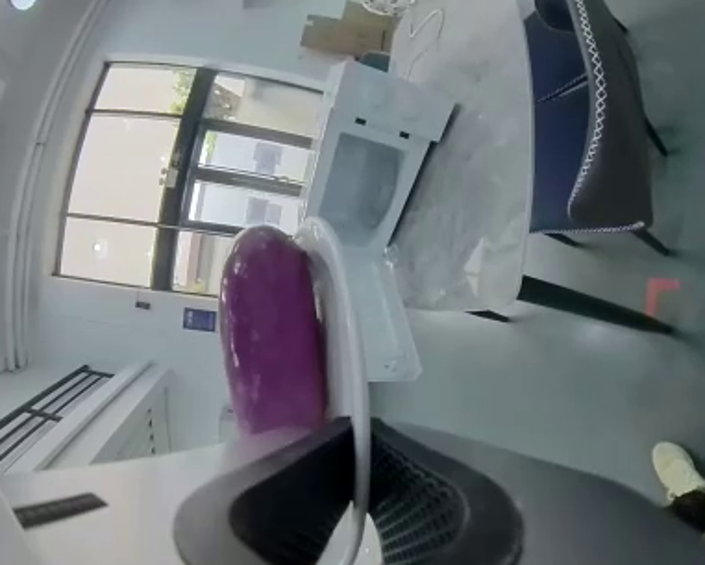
### How far away does the spot at pixel (184, 56) sit from the point where this was shot (feet)?
9.7

### Give me the direct distance from the spot at pixel (232, 119) to the spot at pixel (293, 325). [feet]
15.0

### Less than 14 feet between the lens and the spot at pixel (134, 406)?
yes

### What distance separates the spot at pixel (184, 56) from the spot at pixel (219, 171) (feet)?
5.8

### Which is at less depth: the spot at pixel (520, 338) or the spot at pixel (232, 119)?
spot at pixel (520, 338)

